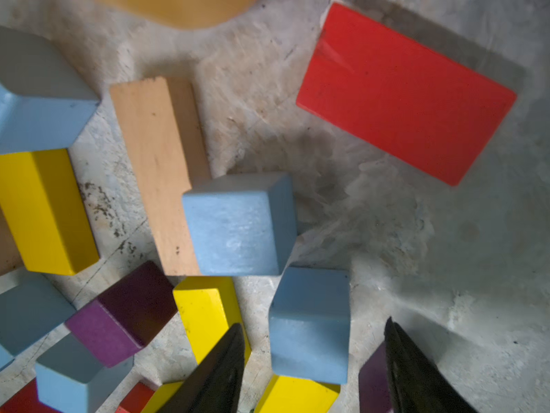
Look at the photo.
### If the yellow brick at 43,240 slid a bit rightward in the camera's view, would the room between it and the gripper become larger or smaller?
Smaller.

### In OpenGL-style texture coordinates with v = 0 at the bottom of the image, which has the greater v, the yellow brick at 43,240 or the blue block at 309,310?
The yellow brick.

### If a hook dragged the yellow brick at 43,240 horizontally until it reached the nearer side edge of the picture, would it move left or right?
Left.

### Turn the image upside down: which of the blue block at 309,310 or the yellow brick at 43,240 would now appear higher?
The blue block.

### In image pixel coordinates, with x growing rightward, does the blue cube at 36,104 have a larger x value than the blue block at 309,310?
No.

